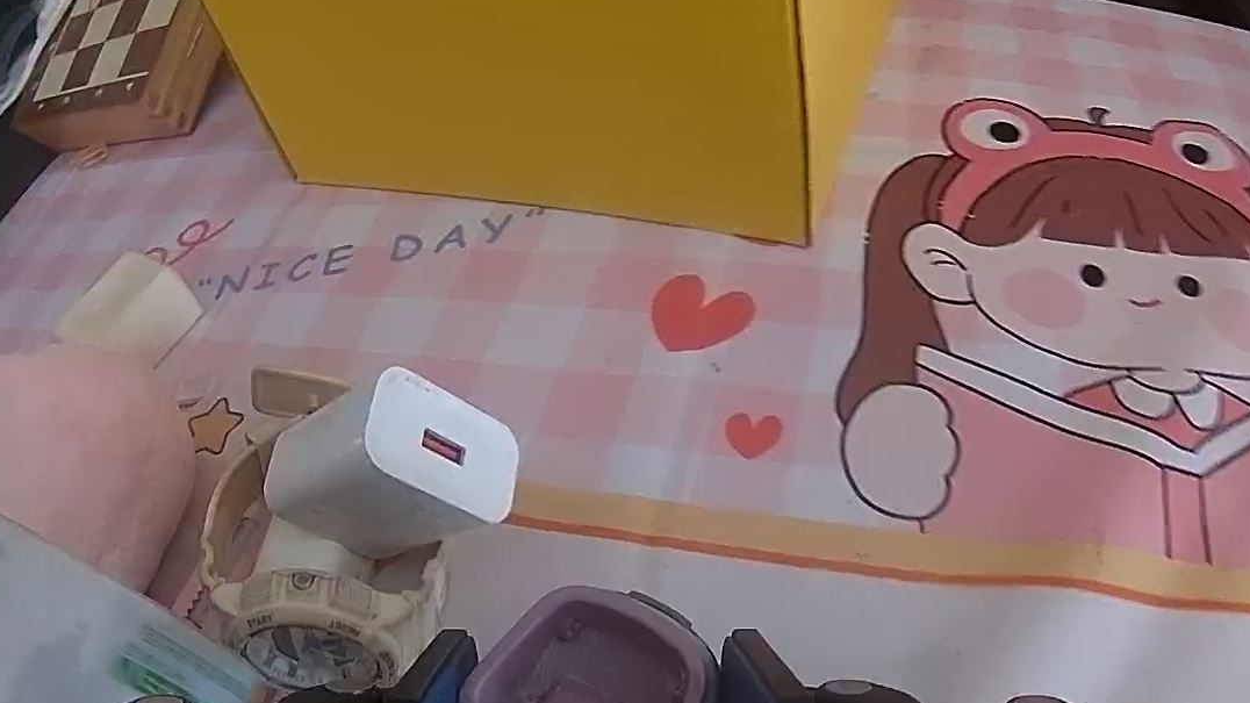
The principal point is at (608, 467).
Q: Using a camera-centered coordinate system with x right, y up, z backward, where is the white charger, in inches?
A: (-1.7, -0.2, -7.5)
